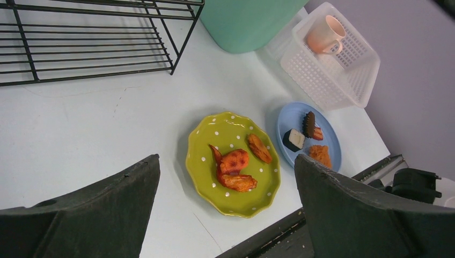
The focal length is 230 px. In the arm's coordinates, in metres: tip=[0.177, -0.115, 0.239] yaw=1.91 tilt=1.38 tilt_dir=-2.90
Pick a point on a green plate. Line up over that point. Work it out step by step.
Green plate: pixel (223, 130)
Spot straight below the gripper: (153, 210)
Offset right in the image ≈ 0.110 m
Offset up in the image ≈ 0.154 m
Image right, in the arm's axes = (cos(yaw), sin(yaw)) = (cos(1.91), sin(1.91)) = (-0.333, 0.943)
Image up, in the arm's axes = (-sin(yaw), cos(yaw)) = (-0.943, -0.333)
Move = offset right · image right + offset up · image up = 0.110 · (-0.333, 0.943) + 0.154 · (-0.943, -0.333) = (-0.182, 0.052) m
Goal = tip + move = (0.177, -0.115) + (-0.182, 0.052) = (-0.005, -0.063) m
Length of the move = √((-0.182)² + 0.052²) = 0.189 m
Already lined up (within 0.02 m)? 0.189 ≥ 0.02, so no
